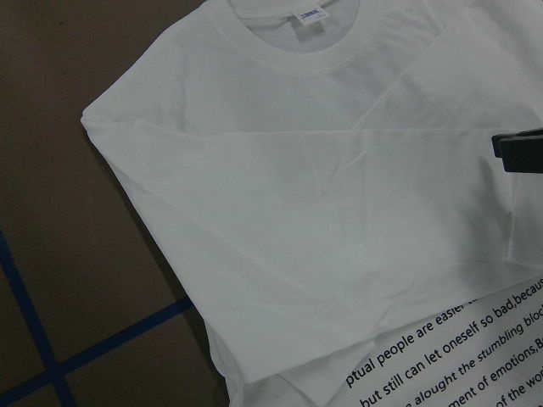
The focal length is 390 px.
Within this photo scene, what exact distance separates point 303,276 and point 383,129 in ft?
0.55

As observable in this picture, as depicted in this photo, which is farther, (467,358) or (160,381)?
(467,358)

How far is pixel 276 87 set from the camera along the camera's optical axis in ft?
1.25

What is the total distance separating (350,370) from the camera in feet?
1.07

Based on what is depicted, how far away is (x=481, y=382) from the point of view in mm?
341

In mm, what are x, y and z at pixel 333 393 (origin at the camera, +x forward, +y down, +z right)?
(322, 154, 50)

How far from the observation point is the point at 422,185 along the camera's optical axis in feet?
1.24

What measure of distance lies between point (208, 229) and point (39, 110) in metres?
0.18

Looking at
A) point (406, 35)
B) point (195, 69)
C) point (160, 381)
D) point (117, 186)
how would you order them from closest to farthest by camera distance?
1. point (160, 381)
2. point (117, 186)
3. point (195, 69)
4. point (406, 35)

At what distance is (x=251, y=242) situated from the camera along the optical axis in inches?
13.18

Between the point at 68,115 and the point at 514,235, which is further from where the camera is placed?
the point at 514,235

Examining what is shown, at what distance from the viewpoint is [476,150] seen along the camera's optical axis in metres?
0.39

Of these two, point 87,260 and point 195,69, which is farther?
point 195,69

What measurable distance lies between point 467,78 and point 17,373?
0.49m

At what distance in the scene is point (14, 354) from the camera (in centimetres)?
30.5

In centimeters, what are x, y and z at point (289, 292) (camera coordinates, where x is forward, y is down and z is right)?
(32.8, 7.2, 1.5)

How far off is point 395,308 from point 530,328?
13.3 cm

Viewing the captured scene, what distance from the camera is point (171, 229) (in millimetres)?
333

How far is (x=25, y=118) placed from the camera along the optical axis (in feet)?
1.13

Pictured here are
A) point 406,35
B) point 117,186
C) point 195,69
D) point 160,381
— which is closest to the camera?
point 160,381

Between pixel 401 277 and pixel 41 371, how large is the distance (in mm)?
305

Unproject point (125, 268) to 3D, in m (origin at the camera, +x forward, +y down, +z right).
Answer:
(0.330, 0.052, -0.122)

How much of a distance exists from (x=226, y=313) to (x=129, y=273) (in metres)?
0.09
